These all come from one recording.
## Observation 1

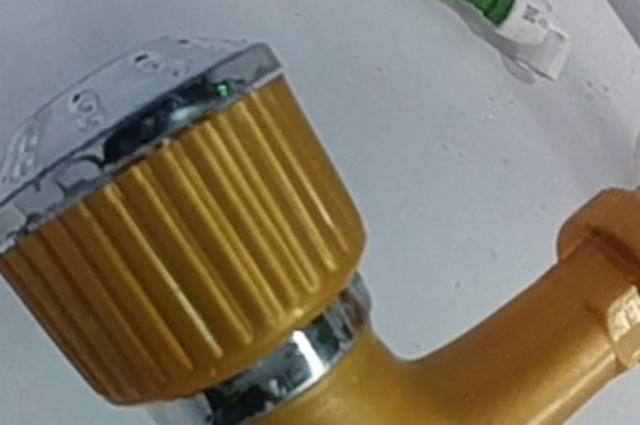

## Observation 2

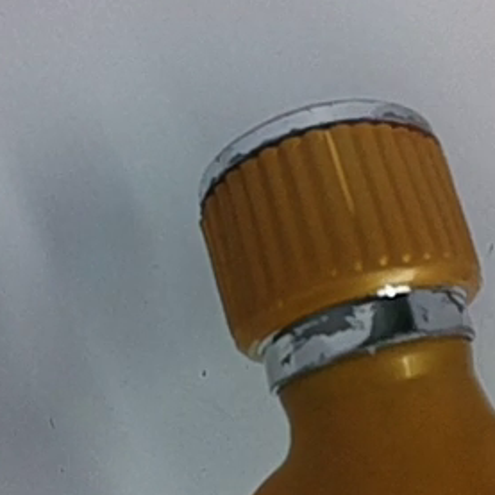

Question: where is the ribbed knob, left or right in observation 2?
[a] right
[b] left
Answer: a

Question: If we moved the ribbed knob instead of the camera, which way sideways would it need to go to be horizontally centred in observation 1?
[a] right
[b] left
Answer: a

